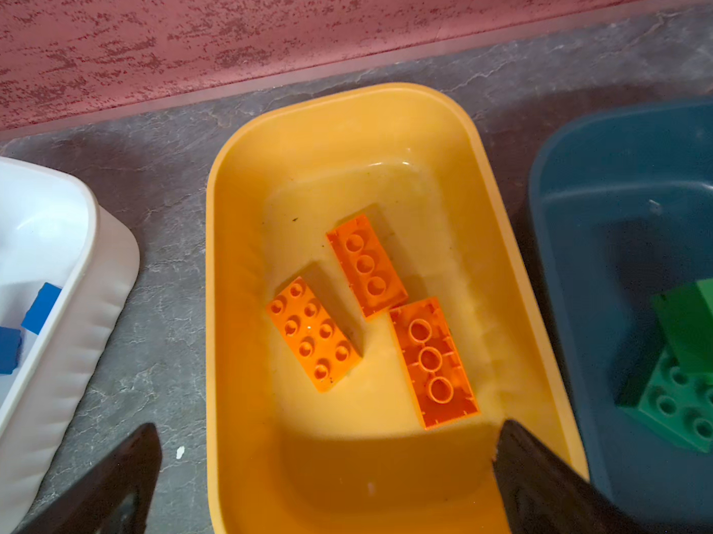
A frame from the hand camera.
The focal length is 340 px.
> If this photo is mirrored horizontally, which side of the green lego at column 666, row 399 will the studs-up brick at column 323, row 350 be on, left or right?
right
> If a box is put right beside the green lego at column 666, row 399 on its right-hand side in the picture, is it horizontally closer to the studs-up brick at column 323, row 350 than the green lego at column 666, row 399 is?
no
